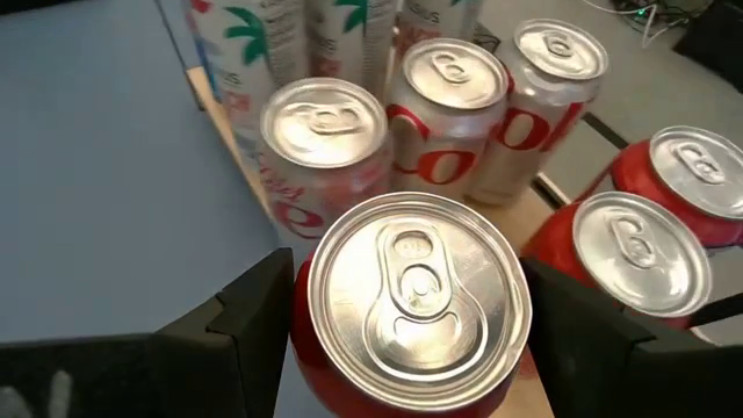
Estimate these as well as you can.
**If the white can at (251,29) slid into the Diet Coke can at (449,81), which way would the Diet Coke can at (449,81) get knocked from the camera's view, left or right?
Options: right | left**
right

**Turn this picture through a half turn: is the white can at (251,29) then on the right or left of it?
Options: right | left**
right

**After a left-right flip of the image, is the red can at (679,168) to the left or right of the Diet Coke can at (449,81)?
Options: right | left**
left

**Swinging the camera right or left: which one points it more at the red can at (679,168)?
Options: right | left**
right

